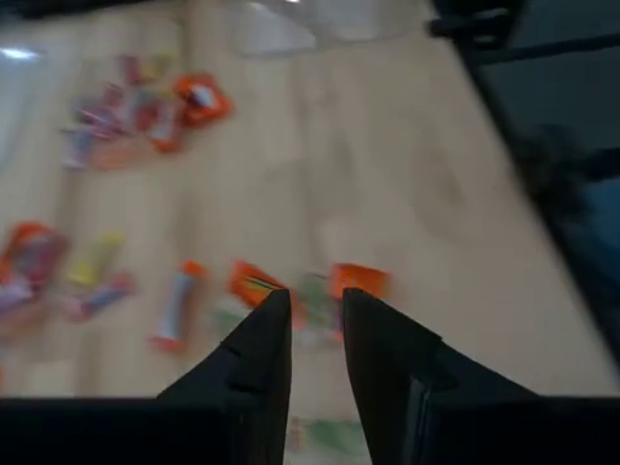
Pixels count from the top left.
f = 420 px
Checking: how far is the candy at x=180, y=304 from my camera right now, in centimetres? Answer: 34.6 centimetres
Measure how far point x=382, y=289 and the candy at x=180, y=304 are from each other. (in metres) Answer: 0.173 metres
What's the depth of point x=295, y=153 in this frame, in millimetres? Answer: 450 millimetres
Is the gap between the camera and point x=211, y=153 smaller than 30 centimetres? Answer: No
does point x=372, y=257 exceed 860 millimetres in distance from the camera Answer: No
